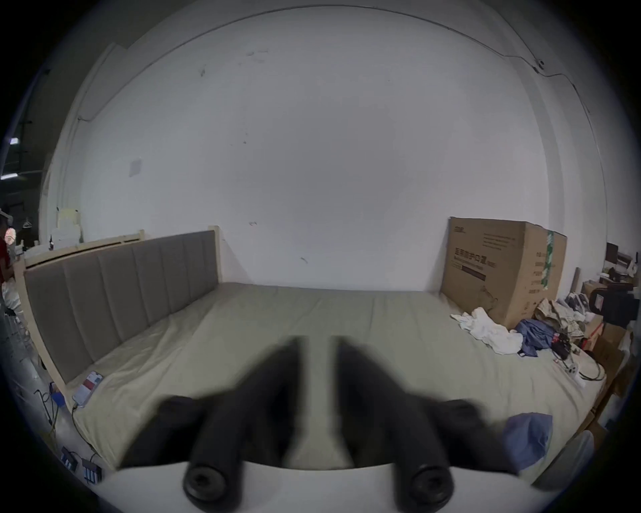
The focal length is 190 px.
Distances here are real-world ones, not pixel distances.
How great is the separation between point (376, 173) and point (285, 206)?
22.58 inches

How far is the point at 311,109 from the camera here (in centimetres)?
96.1

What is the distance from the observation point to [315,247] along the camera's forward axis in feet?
3.72

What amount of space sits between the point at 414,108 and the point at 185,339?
172.6 centimetres

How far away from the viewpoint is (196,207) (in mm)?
1127

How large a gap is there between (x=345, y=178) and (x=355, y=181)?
60mm

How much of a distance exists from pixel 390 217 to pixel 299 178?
586 millimetres

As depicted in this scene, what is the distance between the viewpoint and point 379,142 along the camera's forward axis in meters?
0.97

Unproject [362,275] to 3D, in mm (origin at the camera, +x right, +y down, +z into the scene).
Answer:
(260, 109, 1144)

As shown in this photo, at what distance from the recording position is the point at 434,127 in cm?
90.3

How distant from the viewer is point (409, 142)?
953 mm

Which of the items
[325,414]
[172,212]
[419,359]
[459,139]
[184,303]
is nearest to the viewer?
[325,414]

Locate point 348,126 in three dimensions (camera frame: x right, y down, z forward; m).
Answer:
(0.167, -0.798, 0.969)

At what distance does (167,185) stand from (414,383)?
1.85 metres

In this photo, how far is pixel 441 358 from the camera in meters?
0.48

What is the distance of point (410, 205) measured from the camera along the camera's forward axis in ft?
3.41

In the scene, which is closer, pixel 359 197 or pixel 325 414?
pixel 325 414

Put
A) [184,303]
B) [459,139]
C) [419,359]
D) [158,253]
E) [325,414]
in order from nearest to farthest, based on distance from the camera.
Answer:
1. [325,414]
2. [419,359]
3. [158,253]
4. [184,303]
5. [459,139]

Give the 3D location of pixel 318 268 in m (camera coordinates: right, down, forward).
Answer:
(-0.009, 0.065, 1.156)

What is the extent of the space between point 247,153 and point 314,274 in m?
0.89

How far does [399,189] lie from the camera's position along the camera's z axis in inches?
40.32

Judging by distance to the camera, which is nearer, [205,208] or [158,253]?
[158,253]

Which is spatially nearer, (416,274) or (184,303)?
(184,303)
